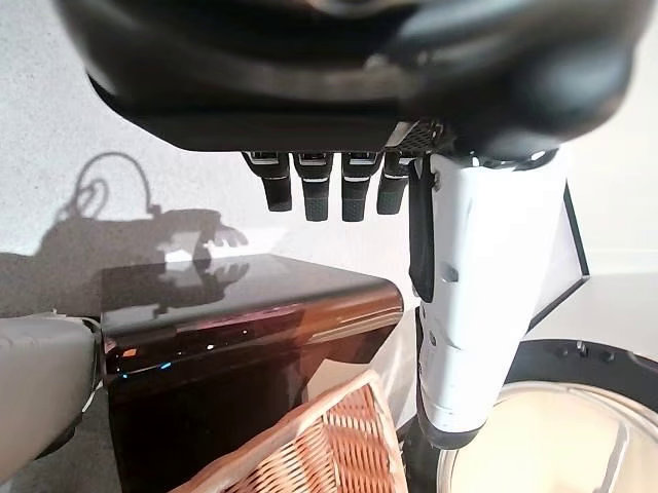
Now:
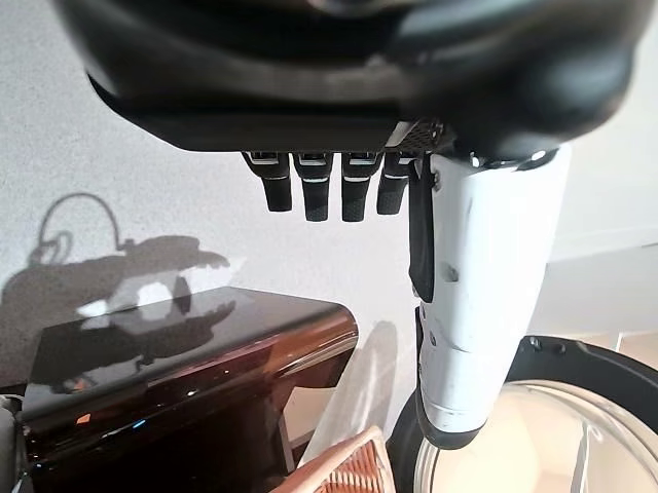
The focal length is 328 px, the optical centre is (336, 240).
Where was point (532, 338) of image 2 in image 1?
[579, 343]
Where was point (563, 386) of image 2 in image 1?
[605, 393]
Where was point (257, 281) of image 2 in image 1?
[296, 253]
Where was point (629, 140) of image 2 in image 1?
out of view
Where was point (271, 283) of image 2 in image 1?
[310, 257]
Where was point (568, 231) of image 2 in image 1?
[617, 245]
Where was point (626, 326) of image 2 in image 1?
out of view
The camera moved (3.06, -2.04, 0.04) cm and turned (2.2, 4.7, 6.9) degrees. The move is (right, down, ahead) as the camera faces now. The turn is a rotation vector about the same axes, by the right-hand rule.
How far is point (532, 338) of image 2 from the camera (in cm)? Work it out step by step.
Match in image 1: (579, 343)
Lens distortion: small
Corrected for the turn = (579, 343) rotated by (-2.2, -4.7, -6.9) degrees = (553, 324)
Parallax in x = 553 - 532 = 21 px
Pixels from centre = 553 - 336 = 217 px
Depth = (focal length * move right - pixels from centre * move ahead) / parallax = (328 * 3.06 - 217 * 0.04) / 21 = (1003.68 - 8.68) / 21 = 995 / 21 = 47.4 cm
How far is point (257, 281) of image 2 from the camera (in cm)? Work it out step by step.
Match in image 1: (296, 253)
Lens distortion: small
Corrected for the turn = (296, 253) rotated by (-2.2, -4.7, -6.9) degrees = (271, 272)
Parallax in x = 271 - 257 = 14 px
Pixels from centre = 271 - 336 = -65 px
Depth = (focal length * move right - pixels from centre * move ahead) / parallax = (328 * 3.06 - (-65) * 0.04) / 14 = (1003.68 - (-2.6)) / 14 = 1006.28 / 14 = 71.9 cm
